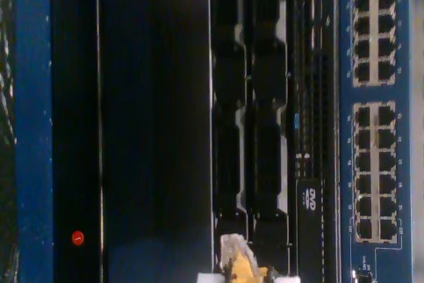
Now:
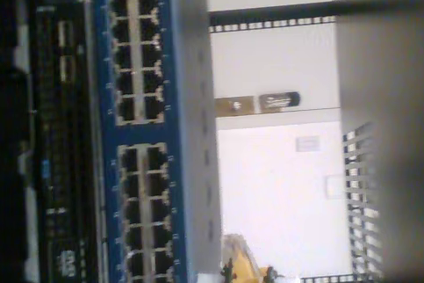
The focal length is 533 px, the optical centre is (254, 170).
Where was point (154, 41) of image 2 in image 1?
[391, 10]
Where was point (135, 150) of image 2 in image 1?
[368, 108]
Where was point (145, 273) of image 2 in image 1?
[372, 214]
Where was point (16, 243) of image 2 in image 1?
[271, 179]
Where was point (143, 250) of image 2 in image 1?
[371, 194]
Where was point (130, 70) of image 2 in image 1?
[367, 38]
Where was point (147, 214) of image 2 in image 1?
[376, 164]
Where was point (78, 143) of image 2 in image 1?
[322, 100]
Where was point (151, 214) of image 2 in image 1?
[379, 165]
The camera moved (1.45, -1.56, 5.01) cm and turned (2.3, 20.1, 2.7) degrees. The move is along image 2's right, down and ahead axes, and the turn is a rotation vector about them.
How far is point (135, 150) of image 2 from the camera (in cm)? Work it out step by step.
In image 1: (368, 108)
Lens distortion: small
Without the rotation = (368, 108) rotated by (-2.3, -20.1, -2.7) degrees = (176, 130)
Parallax in x = 176 - 135 = 41 px
Pixels from centre = 176 - 254 = -78 px
Depth = (focal length × move right - pixels from centre × move ahead) / parallax = (533 × 1.45 - (-78) × 5.01) / 41 = (772.85 - (-390.78)) / 41 = 1163.63 / 41 = 28.4 cm
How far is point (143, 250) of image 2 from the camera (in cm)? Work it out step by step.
In image 1: (371, 194)
Lens distortion: small
Without the rotation = (371, 194) rotated by (-2.3, -20.1, -2.7) degrees = (183, 214)
Parallax in x = 183 - 143 = 40 px
Pixels from centre = 183 - 254 = -71 px
Depth = (focal length × move right - pixels from centre × move ahead) / parallax = (533 × 1.45 - (-71) × 5.01) / 40 = (772.85 - (-355.71)) / 40 = 1128.56 / 40 = 28.2 cm
